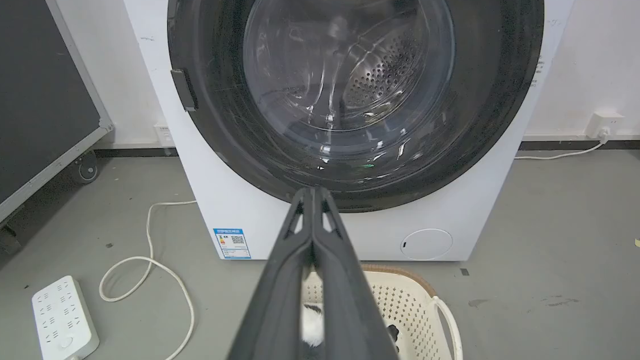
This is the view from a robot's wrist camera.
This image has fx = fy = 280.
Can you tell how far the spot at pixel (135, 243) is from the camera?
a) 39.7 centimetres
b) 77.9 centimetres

b)

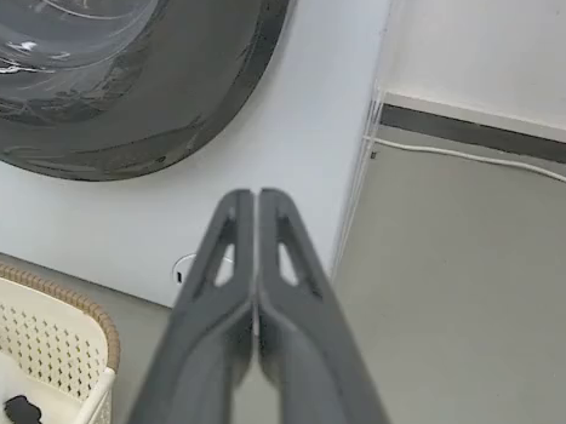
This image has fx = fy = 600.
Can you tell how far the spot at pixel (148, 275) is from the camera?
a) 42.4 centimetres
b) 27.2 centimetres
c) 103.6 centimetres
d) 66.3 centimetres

d)

